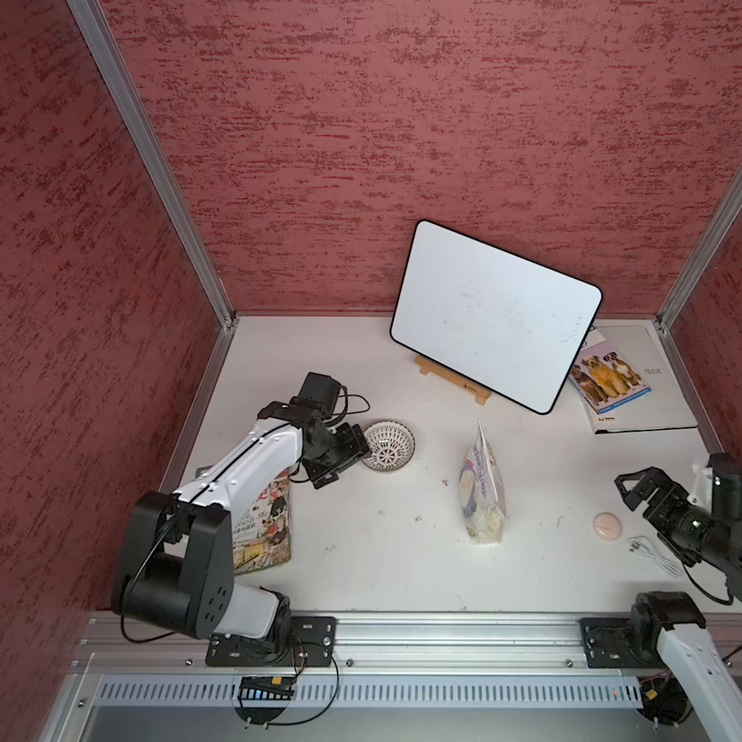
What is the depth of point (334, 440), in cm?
76.8
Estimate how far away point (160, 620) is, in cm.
43.2
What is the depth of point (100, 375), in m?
0.788
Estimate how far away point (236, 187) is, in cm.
98.8
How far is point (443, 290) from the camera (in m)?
0.995
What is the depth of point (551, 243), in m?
1.097
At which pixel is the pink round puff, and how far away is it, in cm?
(607, 526), 86.5 cm
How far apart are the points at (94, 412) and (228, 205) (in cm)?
50.8
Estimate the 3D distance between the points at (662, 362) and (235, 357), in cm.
106.5
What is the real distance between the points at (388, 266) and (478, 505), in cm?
63.5
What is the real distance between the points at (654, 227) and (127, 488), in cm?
123.6
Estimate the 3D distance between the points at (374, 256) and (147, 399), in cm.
58.3
